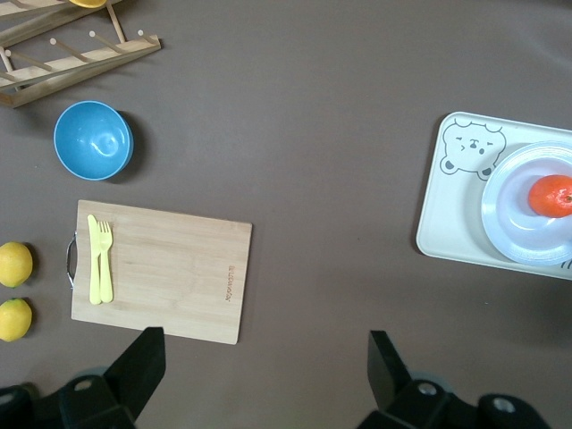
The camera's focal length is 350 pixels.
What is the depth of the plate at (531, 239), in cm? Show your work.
Real size ≈ 21.8 cm
Edges: (526, 146), (526, 264)
Apparent size = 264 − 146 = 118 px
Depth = focal length × real size ÷ apparent size = 350 × 21.8 ÷ 118 = 64.7 cm
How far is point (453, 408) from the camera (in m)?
0.102
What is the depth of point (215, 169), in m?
0.647
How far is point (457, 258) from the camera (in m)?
0.650
